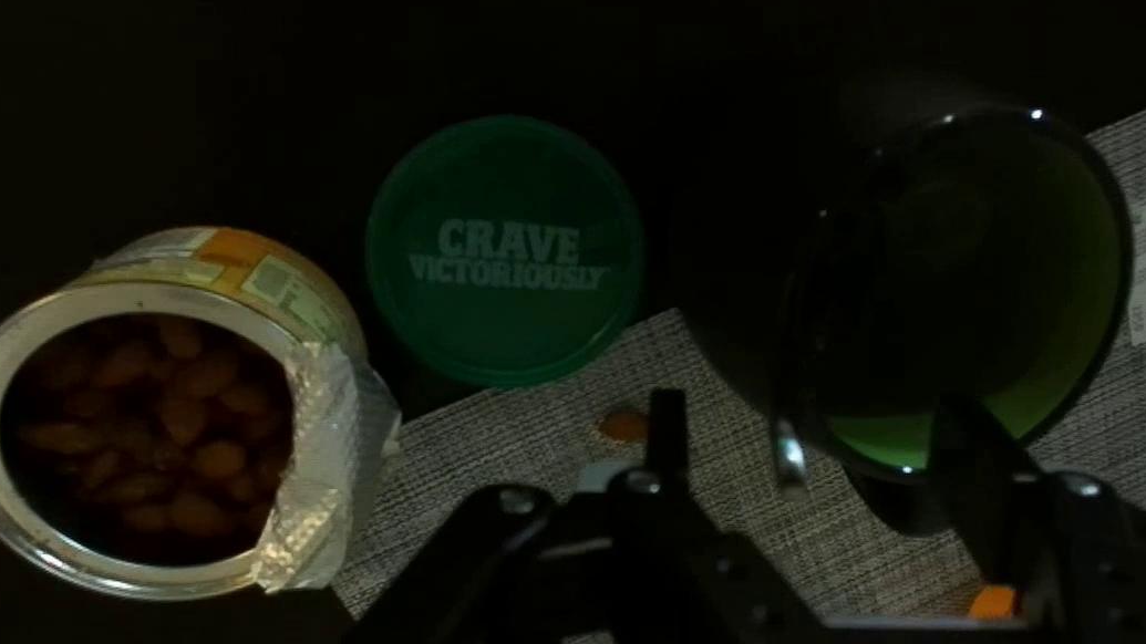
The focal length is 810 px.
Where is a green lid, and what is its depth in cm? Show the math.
Location: (507, 252)
Endpoints: (422, 142), (586, 361)
Size in pixels = sqrt((586 - 422)**2 + (361 - 142)**2) = 274 px
Real size ~ 8.5 cm
Distance = focal length * real size / size in pixels = 810 * 8.5 / 274 = 25.1 cm
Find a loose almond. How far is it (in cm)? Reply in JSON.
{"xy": [623, 425], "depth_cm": 28.6}
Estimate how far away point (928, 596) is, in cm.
35.3
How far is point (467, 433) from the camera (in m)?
0.277
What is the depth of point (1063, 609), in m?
0.094
